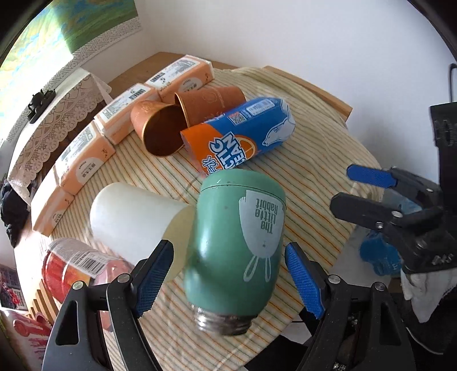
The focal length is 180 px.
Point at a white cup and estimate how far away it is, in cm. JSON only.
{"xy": [134, 216], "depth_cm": 12.2}
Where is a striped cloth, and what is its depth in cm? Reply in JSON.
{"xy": [314, 182], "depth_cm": 20.1}
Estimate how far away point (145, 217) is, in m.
0.123
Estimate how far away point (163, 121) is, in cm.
19.3
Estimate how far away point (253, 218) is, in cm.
11.3
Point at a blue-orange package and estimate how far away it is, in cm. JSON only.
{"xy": [243, 134], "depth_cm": 16.9}
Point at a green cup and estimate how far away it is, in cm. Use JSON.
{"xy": [237, 243], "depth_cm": 10.6}
